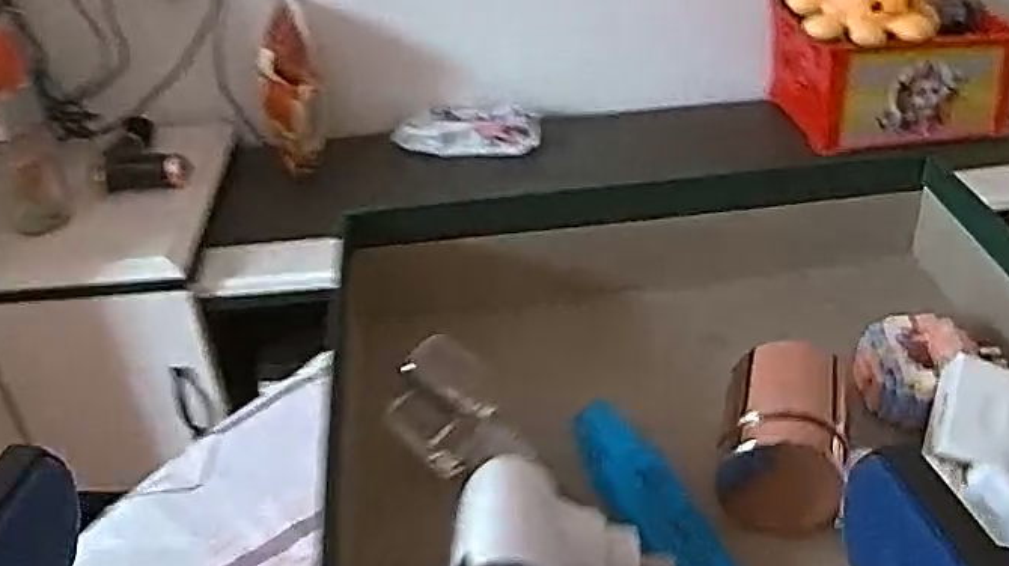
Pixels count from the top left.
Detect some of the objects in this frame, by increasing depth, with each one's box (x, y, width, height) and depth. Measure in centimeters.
rose gold cylinder: [715, 340, 134, 197], 27.5 cm
clear glass bottle: [386, 334, 150, 146], 31.8 cm

